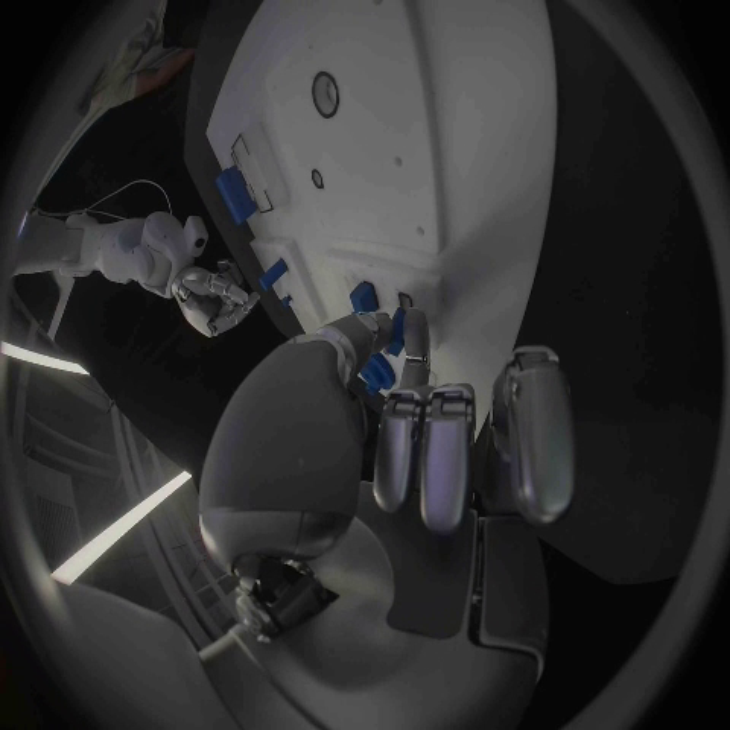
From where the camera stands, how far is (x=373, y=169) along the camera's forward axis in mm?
92

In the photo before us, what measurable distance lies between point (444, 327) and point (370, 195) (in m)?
0.09

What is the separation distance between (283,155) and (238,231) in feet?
1.03

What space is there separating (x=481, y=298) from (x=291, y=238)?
20.8cm

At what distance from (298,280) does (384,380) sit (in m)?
0.15

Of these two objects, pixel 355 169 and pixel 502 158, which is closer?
pixel 502 158

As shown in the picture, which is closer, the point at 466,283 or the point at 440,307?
the point at 466,283

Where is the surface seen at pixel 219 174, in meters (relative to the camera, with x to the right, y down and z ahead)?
(-0.256, -0.265, 0.244)

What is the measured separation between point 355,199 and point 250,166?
0.412ft

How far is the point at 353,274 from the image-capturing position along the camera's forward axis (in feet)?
0.55

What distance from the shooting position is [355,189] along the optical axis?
10.9 centimetres

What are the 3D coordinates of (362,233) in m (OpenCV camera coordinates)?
(-0.004, -0.072, 0.130)

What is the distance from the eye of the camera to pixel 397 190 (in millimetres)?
93

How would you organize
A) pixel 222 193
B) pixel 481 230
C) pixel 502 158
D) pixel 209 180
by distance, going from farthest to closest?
pixel 209 180 > pixel 222 193 > pixel 481 230 > pixel 502 158

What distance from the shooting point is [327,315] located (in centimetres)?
28.2

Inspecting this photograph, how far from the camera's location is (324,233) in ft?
0.51

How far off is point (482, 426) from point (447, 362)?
0.234ft

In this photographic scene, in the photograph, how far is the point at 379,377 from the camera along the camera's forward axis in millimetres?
250

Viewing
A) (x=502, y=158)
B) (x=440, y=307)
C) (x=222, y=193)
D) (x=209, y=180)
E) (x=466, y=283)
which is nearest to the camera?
(x=502, y=158)

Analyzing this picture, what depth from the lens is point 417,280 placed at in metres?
0.12

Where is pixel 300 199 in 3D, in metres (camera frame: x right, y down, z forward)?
(-0.062, -0.122, 0.162)

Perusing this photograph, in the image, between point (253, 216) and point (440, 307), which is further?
point (253, 216)

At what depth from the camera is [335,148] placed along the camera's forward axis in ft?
0.32
